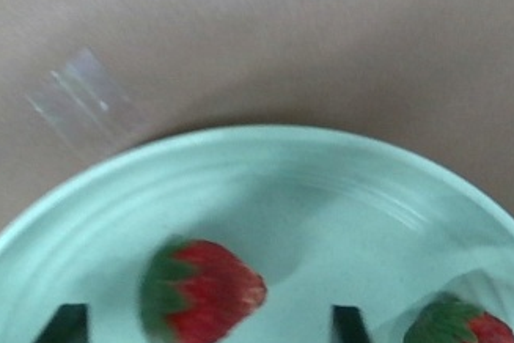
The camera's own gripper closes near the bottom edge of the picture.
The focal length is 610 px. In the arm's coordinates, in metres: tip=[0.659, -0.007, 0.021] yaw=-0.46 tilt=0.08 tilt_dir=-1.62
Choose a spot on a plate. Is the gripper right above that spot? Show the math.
Plate: pixel (338, 192)
Going straight down, the gripper lands at: (209, 327)
Error right in the picture ~ 0.039 m
Error up in the picture ~ 0.032 m
Picture right, in the arm's axes = (cos(yaw), sin(yaw)) = (cos(-0.46), sin(-0.46)) = (0.896, -0.444)
Picture up, in the arm's axes = (-sin(yaw), cos(yaw)) = (0.444, 0.896)
Move = error right * picture right + error up * picture up = 0.039 * (0.896, -0.444) + 0.032 * (0.444, 0.896) = (0.049, 0.011) m
New position = tip + move = (0.659, -0.007) + (0.049, 0.011) = (0.708, 0.004) m
Length of the move = sqrt(0.049**2 + 0.011**2) = 0.050 m
Lined up (within 0.02 m)? 0.050 >= 0.02, so no
